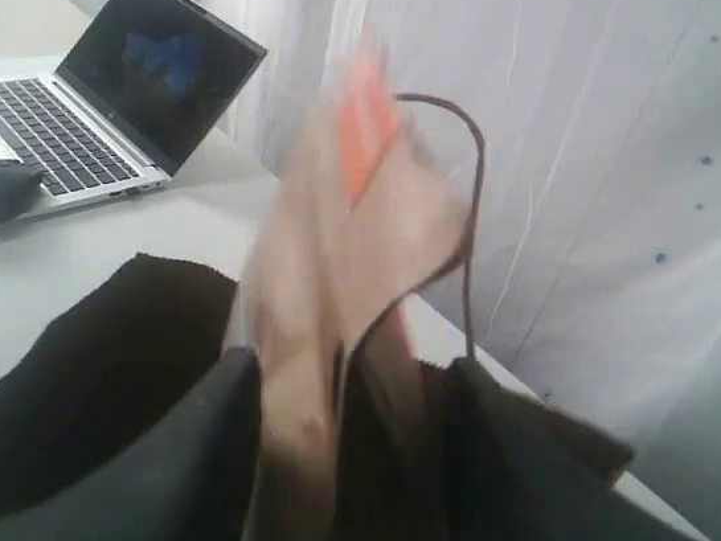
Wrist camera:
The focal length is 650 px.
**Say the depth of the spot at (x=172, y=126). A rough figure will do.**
~828 millimetres

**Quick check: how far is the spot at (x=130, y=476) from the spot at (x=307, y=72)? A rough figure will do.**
~903 millimetres

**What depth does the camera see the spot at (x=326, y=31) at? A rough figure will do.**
~864 millimetres

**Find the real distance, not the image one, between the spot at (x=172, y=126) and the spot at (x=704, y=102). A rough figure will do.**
~602 millimetres

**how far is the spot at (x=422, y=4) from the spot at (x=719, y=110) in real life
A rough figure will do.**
~340 millimetres

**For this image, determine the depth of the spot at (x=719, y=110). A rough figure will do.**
~529 millimetres

